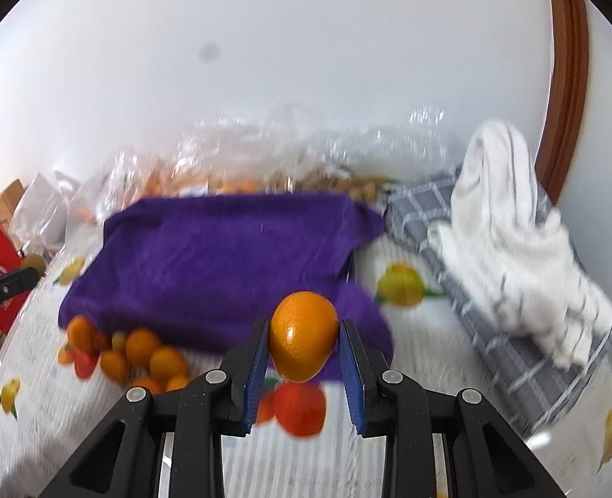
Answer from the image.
What distance separates the tablecloth seen at (x=420, y=354) from the camera?
Roughly 0.206 m.

Which lies at a shorter distance from the camera: the point at (x=402, y=467) or the point at (x=278, y=282)?
The point at (x=402, y=467).

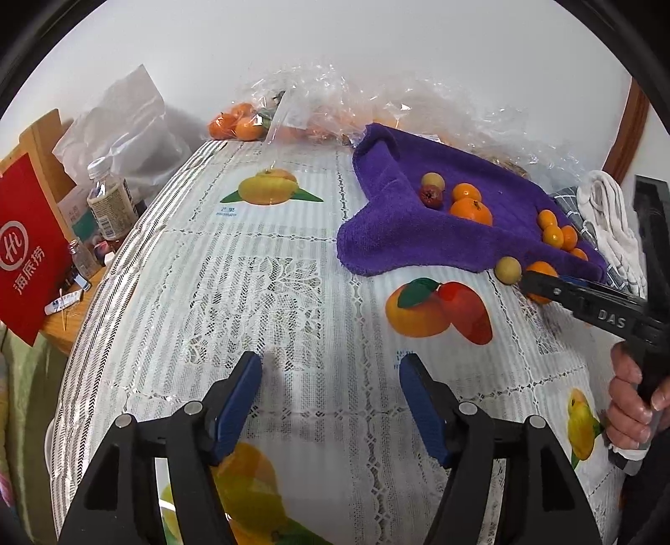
What distance separates the point at (x=409, y=214) from the camera?
Roughly 0.160 m.

Which lies at a shorter distance from the camera: the point at (x=238, y=109) or the point at (x=205, y=198)?
The point at (x=205, y=198).

